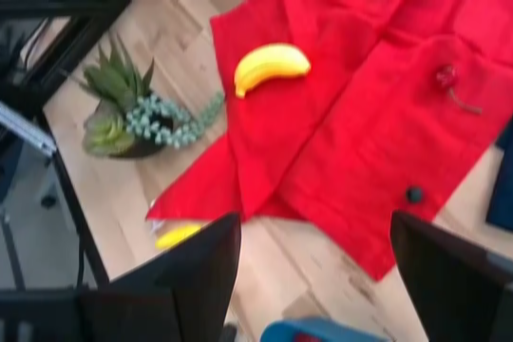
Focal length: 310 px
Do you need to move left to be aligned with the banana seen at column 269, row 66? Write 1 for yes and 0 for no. 1
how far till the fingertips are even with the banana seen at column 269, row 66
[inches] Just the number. 10
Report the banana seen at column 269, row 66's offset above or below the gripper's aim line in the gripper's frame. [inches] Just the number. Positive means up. 2
